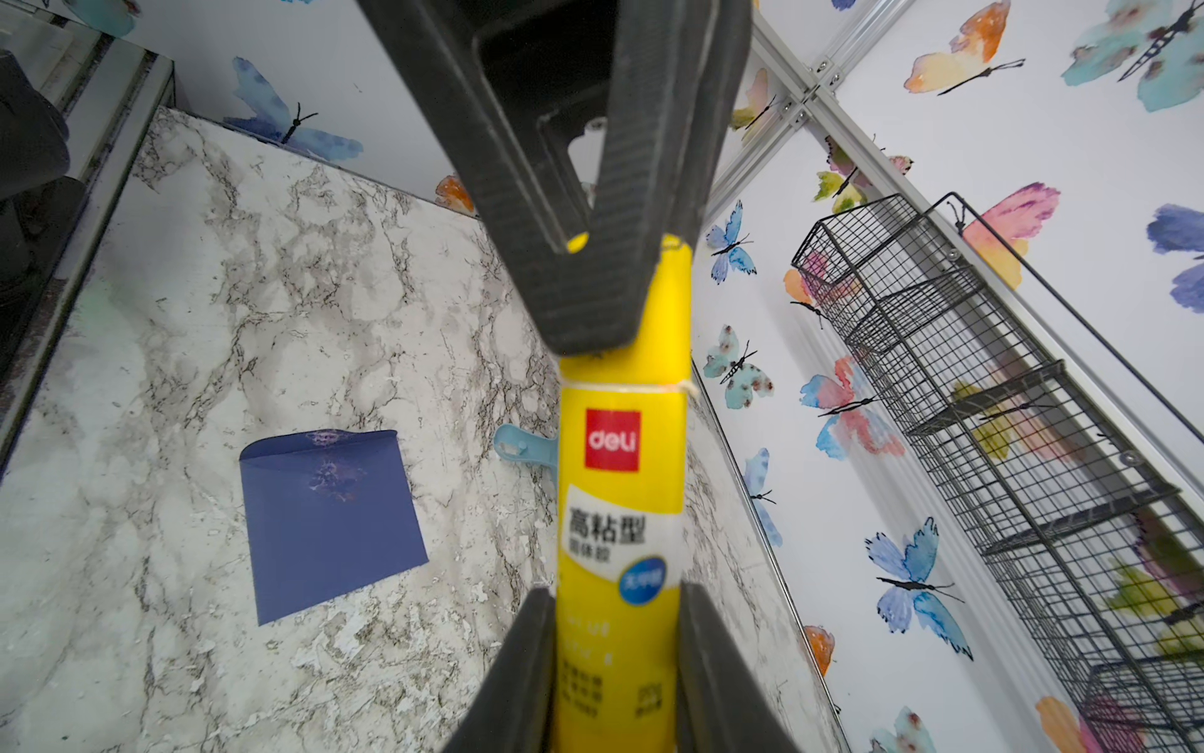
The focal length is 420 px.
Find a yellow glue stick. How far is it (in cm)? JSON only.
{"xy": [621, 398], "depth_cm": 6.4}
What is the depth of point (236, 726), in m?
0.244
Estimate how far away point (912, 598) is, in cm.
51.1
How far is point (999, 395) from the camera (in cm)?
46.7
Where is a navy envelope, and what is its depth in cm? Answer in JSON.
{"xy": [332, 521], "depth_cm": 32.4}
